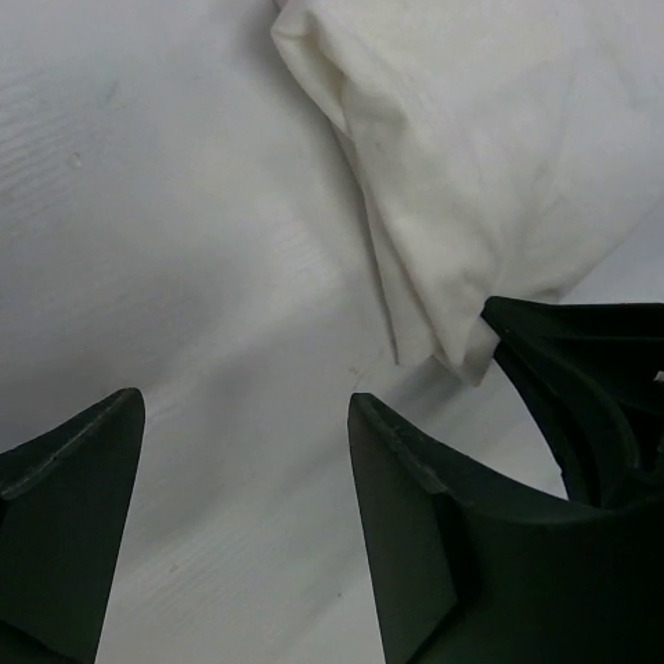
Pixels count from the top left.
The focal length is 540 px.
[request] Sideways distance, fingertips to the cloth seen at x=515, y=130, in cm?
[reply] Should be 10.6 centimeters right.
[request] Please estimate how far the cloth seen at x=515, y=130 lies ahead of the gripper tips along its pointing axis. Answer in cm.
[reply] 12.3 centimeters more.
